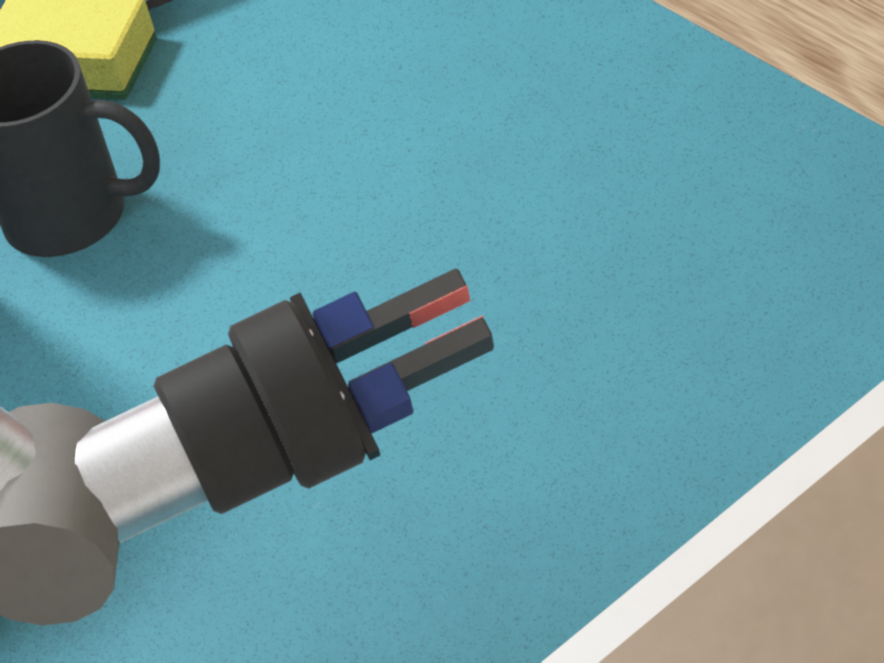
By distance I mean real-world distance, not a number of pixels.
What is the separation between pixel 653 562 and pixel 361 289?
0.273m

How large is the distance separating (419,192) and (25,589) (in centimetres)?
45.6

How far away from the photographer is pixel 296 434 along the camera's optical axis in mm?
1687

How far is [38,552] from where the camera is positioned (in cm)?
167.8

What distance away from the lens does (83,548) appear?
65.95 inches

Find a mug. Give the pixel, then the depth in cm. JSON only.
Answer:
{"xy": [60, 153], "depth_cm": 203.9}

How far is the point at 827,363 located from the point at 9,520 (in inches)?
18.47

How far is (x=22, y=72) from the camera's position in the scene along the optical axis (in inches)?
81.91

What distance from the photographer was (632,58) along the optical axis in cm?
211.4

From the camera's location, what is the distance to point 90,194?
6.785 ft

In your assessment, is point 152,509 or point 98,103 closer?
point 152,509

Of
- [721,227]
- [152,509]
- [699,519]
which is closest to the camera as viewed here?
[152,509]

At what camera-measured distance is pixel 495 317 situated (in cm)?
198.3

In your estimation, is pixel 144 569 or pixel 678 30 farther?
pixel 678 30

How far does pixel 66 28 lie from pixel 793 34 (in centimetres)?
118.6

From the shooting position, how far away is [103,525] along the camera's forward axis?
168.6 cm

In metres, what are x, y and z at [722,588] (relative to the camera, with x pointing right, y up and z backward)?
(0.127, -0.117, -1.677)

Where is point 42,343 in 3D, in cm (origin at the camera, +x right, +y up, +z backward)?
(-22.0, -0.6, -203.6)
